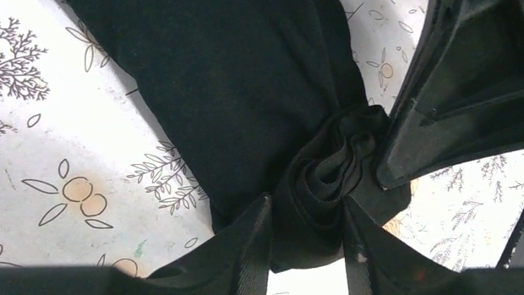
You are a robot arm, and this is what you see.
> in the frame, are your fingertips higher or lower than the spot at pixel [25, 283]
Higher
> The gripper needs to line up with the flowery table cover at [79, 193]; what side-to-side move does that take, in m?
Left 0.085 m
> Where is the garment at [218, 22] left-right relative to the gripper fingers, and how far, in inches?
Left 1.5 in
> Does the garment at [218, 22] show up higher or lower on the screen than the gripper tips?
Higher
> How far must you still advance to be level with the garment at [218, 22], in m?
0.060 m
